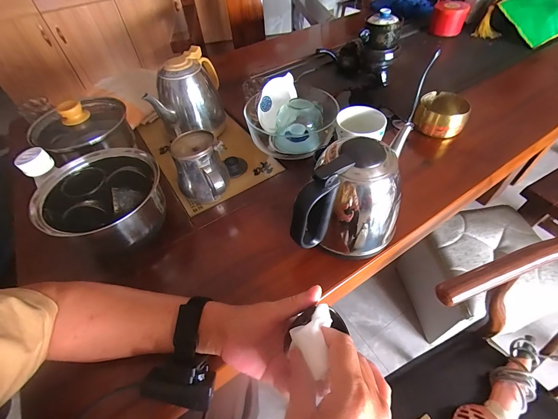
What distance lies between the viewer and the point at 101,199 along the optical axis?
39.4 cm

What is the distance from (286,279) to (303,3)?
1.912 metres

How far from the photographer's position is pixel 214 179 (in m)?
0.418

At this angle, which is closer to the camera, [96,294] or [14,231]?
[96,294]

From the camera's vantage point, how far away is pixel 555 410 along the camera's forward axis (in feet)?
1.594

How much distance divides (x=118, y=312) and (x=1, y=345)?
9.3 centimetres

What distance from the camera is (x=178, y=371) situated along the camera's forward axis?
0.918 ft

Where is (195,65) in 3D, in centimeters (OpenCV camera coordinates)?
(-16.2, -27.9, 54.3)

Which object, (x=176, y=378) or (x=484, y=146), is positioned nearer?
(x=176, y=378)

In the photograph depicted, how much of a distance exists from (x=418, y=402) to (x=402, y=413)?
0.038m

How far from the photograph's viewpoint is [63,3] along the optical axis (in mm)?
1503

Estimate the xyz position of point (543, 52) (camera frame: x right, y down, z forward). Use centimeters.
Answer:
(78.2, -46.4, 82.7)

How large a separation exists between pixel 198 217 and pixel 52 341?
9.52 inches

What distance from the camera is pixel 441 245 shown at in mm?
828

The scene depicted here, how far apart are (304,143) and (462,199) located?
292 mm

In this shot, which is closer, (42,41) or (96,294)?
(96,294)

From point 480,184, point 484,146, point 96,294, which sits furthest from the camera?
point 484,146

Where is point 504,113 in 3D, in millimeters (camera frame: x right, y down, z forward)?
(508, -215, 631)

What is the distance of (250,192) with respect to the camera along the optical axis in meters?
0.507

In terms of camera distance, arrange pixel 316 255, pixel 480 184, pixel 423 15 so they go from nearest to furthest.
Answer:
pixel 316 255, pixel 480 184, pixel 423 15

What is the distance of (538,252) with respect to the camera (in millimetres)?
393

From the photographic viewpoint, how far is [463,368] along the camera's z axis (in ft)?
1.759

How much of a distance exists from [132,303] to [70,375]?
12.1 centimetres
